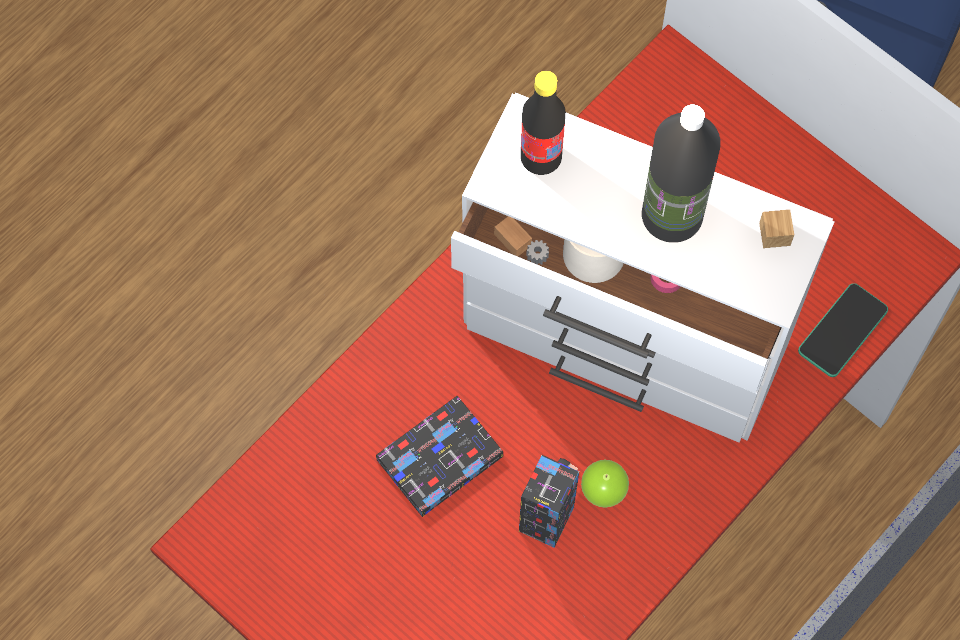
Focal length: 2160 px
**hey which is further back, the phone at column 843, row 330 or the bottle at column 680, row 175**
phone

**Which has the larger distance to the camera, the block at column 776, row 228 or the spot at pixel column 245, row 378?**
spot at pixel column 245, row 378

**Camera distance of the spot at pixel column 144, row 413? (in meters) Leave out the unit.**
4.41

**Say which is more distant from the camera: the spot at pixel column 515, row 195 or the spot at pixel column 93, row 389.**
spot at pixel column 93, row 389

